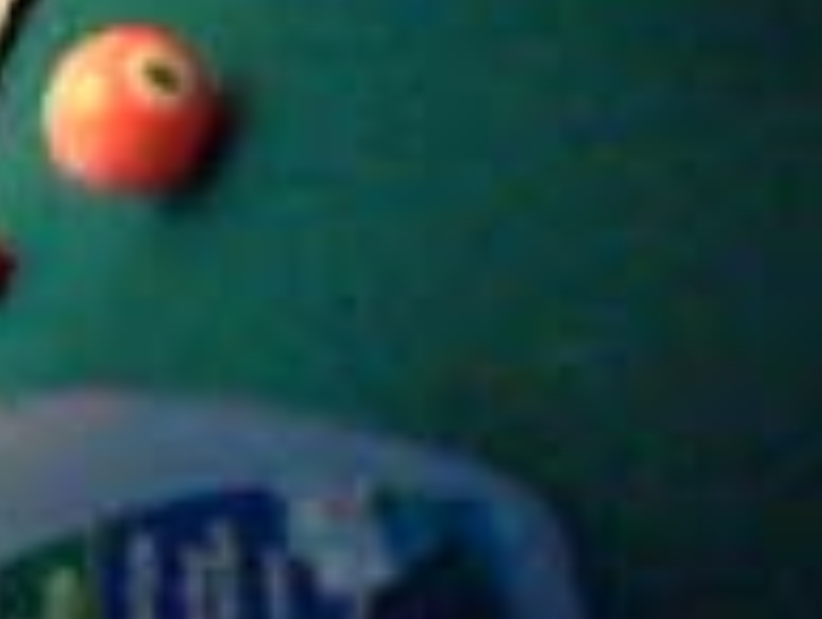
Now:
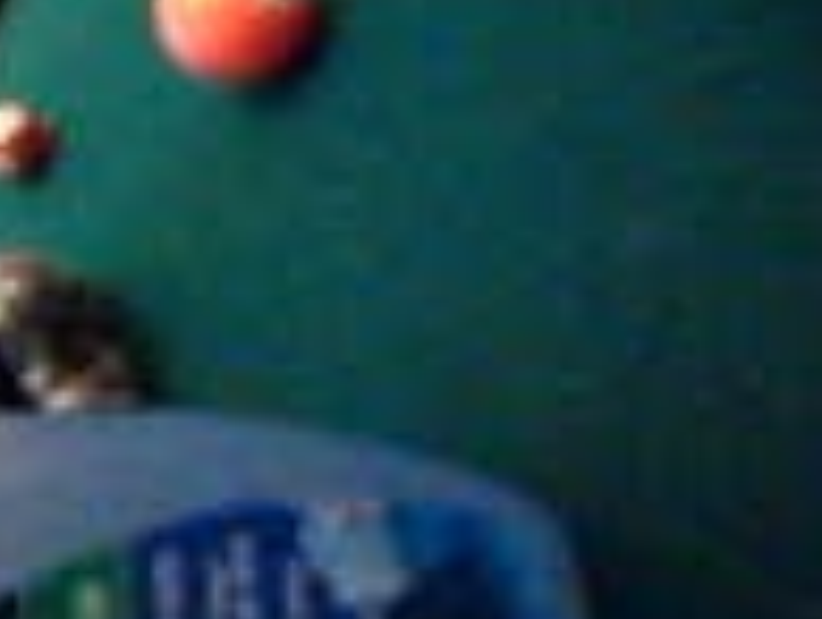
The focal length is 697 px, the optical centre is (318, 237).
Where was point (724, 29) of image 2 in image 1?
[665, 56]
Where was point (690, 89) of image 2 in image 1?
[629, 139]
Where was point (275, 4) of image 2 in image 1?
[164, 101]
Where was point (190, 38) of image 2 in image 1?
[82, 150]
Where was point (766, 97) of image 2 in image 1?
[727, 135]
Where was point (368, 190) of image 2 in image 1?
[277, 303]
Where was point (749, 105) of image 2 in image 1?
[706, 150]
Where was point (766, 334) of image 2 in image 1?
[751, 461]
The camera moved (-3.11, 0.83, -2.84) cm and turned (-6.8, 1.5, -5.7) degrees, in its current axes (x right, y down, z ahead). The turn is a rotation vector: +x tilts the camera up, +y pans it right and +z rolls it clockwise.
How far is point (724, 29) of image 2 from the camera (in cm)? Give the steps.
Match in image 1: (665, 56)
Lens distortion: too large to triangulate
Depth by eye ~ 14.1 cm
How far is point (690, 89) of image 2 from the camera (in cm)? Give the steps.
Match in image 1: (629, 139)
Lens distortion: too large to triangulate
Depth by eye ~ 14.3 cm
